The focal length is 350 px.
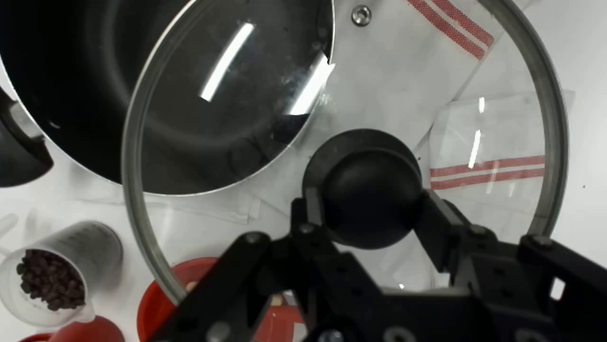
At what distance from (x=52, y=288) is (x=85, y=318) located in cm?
8.2

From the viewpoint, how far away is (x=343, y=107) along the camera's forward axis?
14.23 inches

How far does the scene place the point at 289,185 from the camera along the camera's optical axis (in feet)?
1.253

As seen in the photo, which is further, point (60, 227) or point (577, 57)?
point (60, 227)

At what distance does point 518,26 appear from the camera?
197 mm

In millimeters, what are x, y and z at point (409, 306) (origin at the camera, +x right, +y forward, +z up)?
(28, 93, -36)

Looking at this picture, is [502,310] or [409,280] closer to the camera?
[502,310]

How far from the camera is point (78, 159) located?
269 millimetres

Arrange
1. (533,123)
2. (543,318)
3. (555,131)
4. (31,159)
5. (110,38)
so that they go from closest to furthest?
(543,318) < (555,131) < (31,159) < (110,38) < (533,123)

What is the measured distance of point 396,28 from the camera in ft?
1.130

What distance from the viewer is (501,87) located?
35.7cm

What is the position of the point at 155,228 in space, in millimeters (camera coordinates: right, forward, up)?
(-169, 393, -63)

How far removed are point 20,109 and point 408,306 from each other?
0.309m

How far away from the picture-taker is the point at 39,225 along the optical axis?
1.286ft

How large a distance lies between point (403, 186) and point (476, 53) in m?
0.261

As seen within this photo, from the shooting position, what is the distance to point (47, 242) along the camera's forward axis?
0.322 metres

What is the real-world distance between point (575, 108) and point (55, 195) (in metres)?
0.566

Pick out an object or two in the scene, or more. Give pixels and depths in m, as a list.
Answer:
- lid [388,104]: 0.361 m
- pot [81,104]: 0.304 m
